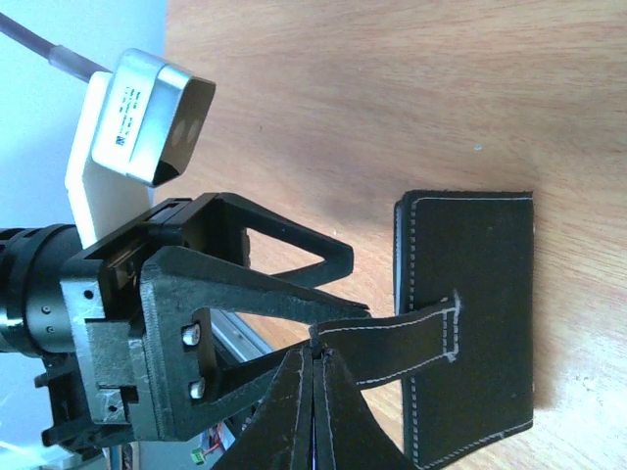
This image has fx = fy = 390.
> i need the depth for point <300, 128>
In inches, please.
11.8
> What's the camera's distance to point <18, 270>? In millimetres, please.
154
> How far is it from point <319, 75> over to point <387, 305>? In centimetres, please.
16.9
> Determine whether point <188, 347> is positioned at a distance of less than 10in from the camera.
yes
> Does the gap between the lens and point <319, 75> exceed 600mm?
no
